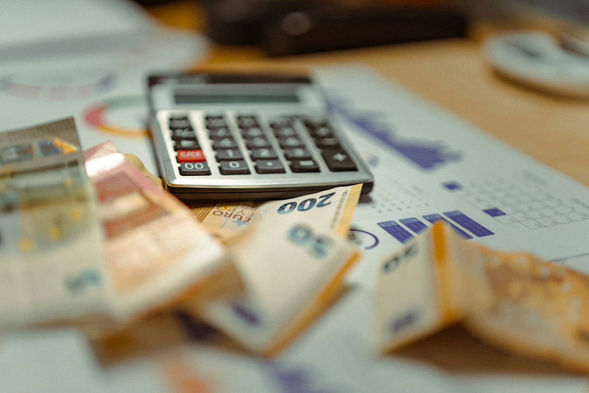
What's the distance between the calculator keypad at (256,145) and the calculator display screen at (234,98)? Roughly is fine. Answer: 0.07 m
If I'm looking through this camera, how far away is the calculator keypad? Roughly is fine. Answer: 0.39 m
How far into the scene is the calculator display screen, counting from the camera? Roughly is fine. Answer: 0.45 m
Quick question, how long is the calculator display screen? Roughly is fine. Answer: 0.07 m
